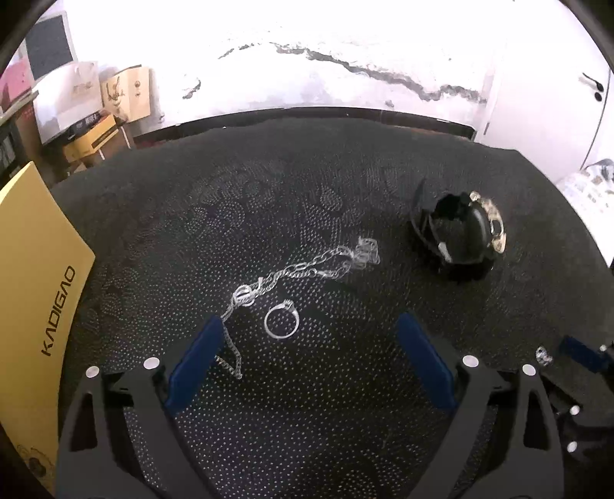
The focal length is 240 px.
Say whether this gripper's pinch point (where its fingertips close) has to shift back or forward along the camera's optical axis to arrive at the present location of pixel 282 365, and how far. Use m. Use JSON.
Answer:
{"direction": "back", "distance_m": 0.020}

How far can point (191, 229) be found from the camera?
16.7 centimetres

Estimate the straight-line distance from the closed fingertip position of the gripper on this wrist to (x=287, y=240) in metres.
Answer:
0.052

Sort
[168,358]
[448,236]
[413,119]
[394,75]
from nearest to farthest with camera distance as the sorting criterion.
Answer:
[168,358]
[448,236]
[394,75]
[413,119]

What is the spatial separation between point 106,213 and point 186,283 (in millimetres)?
156

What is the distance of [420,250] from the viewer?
156 millimetres

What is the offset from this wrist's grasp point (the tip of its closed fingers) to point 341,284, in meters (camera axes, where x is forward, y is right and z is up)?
(0.009, 0.021, 0.013)

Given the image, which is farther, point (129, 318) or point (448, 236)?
point (448, 236)

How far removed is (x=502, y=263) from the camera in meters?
0.149

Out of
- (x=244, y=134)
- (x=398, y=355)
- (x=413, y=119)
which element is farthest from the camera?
(x=413, y=119)

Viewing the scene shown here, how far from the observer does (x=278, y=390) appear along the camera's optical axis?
0.335 ft

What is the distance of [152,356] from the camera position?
4.20 inches

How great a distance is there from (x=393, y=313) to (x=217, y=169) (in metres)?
0.204

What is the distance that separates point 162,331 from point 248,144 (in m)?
0.217

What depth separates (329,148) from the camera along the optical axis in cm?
24.0

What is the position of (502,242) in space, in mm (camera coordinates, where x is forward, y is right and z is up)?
(112, 124, 4)

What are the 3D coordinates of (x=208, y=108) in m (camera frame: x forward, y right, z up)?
(1.168, -0.607, 0.863)

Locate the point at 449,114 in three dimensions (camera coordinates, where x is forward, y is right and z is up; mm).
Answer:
(1268, 1028, 971)

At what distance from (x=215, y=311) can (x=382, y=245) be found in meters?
0.117

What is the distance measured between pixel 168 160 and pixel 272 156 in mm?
134

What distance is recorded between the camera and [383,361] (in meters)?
0.111

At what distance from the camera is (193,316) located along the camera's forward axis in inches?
4.92

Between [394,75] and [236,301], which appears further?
[394,75]

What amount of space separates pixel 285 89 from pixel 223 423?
4.854 feet

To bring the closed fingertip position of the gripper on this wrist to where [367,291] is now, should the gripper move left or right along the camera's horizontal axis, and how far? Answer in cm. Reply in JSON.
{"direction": "right", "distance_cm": 3.6}

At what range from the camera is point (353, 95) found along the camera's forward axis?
1208 millimetres

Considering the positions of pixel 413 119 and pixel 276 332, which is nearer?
pixel 276 332
